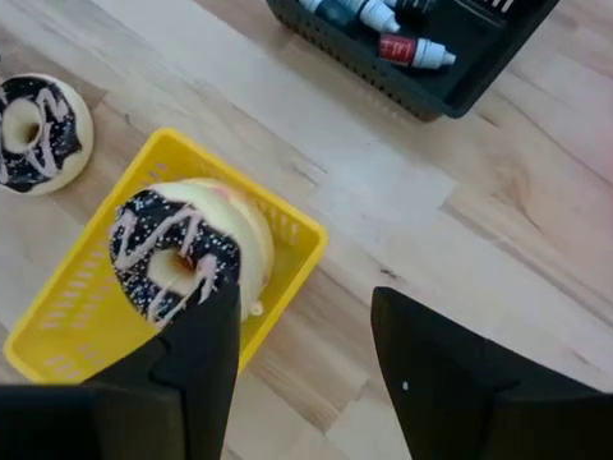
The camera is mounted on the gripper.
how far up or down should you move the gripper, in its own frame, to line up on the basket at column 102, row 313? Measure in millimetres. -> down 89
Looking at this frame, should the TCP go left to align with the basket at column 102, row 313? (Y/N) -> Y
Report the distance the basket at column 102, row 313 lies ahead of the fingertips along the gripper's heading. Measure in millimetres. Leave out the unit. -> 138
